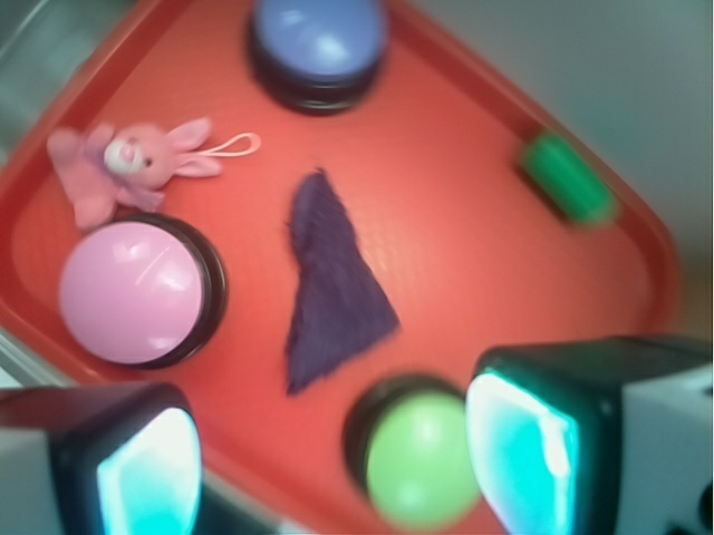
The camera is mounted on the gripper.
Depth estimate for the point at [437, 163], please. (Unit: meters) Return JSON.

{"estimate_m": 0.243}

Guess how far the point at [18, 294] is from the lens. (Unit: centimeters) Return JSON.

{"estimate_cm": 18.9}

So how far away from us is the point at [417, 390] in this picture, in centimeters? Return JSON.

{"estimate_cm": 20.6}

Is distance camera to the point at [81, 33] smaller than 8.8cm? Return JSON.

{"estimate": false}

